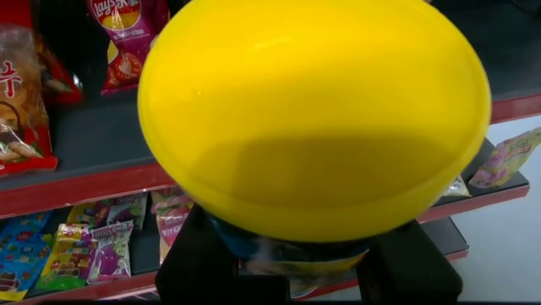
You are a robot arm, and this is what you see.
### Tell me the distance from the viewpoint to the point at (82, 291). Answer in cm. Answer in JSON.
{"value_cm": 66.5}

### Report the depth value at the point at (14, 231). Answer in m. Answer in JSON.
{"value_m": 0.747}

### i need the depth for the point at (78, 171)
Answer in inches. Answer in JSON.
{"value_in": 14.6}

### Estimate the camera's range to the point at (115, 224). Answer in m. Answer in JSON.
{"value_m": 0.725}

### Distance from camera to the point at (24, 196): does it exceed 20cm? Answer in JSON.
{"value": true}

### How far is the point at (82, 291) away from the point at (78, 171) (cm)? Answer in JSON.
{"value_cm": 46.7}

